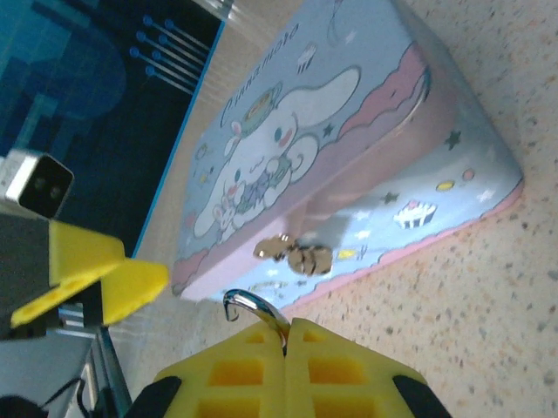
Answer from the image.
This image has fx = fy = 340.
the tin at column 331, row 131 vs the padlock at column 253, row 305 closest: the padlock
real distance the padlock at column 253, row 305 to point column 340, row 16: 12.9 cm
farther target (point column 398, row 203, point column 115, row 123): point column 115, row 123
